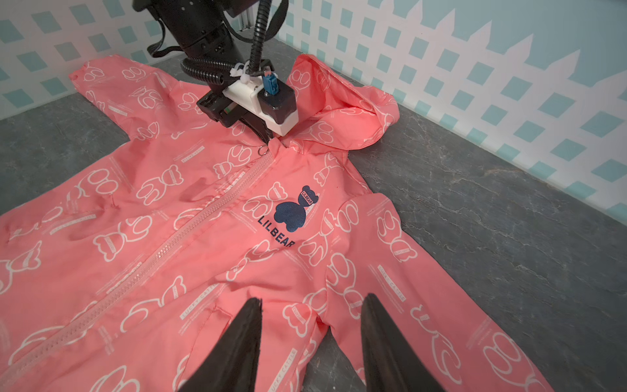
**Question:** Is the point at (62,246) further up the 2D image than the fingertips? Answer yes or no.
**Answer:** Yes.

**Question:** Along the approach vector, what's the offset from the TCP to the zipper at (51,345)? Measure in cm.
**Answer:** Roughly 6.5 centimetres.

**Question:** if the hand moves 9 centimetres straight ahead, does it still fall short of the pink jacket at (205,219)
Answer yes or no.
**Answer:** yes

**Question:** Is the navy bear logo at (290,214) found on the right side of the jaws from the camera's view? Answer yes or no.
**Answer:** no

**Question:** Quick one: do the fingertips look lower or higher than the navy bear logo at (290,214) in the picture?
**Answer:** The fingertips are lower in the picture.

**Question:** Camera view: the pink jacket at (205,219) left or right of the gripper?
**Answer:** Going by the photo, left.

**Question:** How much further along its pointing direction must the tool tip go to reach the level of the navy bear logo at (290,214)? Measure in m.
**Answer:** Something like 0.204 metres.

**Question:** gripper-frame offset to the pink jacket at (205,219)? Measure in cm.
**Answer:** In the end effector's own frame, reaching the pink jacket at (205,219) takes a move of 14.3 centimetres to the left, 7.9 centimetres down and 18.8 centimetres forward.

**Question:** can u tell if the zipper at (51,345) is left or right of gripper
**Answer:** Looks like left.

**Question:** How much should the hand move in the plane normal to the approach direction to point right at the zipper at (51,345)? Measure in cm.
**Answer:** Aligning the claw with the zipper at (51,345) in the gripper's own frame takes 25.4 centimetres to the left and 13.5 centimetres down.

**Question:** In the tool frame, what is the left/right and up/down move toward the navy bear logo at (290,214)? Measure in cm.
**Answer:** Go 2.8 centimetres to the left and 8.0 centimetres down.

